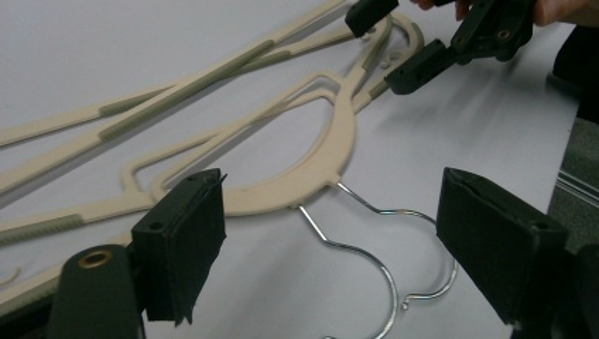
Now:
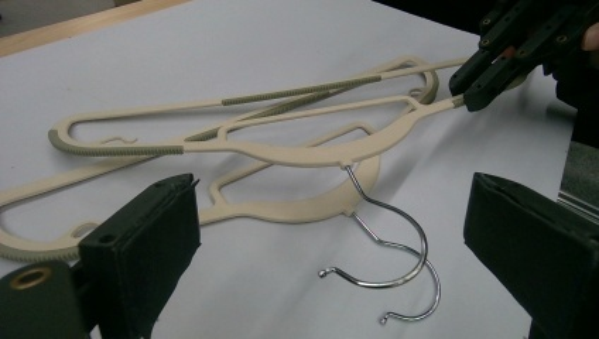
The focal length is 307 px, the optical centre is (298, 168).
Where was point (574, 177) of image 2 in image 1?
[571, 154]
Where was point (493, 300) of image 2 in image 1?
[465, 319]
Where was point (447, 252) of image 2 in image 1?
[412, 255]
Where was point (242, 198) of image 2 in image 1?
[161, 184]
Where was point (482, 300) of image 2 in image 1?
[450, 319]
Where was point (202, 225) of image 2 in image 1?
[104, 219]
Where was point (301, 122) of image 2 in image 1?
[252, 89]
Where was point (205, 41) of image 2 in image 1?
out of view
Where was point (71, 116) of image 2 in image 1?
out of view
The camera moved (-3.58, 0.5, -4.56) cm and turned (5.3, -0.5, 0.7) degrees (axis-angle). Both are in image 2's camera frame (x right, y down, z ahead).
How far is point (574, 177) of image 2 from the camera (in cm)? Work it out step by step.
Match in image 1: (571, 154)
Lens distortion: small
Without the rotation = (571, 154) rotated by (-5.3, 0.5, -0.7) degrees = (576, 179)
Shift in x = 576 - 574 = 2 px, too small to triangulate
Estimated depth: about 109.9 cm
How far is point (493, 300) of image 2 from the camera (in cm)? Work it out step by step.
Match in image 1: (465, 319)
Lens distortion: small
Without the rotation = (465, 319) rotated by (-5.3, 0.5, -0.7) degrees = (479, 355)
Shift in y = 355 - 300 = 55 px
Pixels from centre = 355 - 168 = 187 px
Depth = (focal length * move down - pixels from centre * move ahead) / shift = (307 * 0.5 - 187 * (-4.56)) / 55 = (153.5 - (-852.72)) / 55 = 1006.22 / 55 = 18.3 cm
